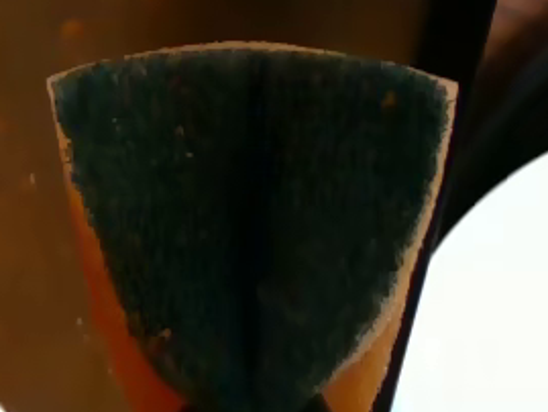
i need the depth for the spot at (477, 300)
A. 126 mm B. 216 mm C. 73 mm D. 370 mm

B.

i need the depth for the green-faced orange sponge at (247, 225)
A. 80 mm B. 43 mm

A.

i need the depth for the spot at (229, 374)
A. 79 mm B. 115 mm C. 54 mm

A.

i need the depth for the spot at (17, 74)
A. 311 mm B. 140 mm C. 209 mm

C.

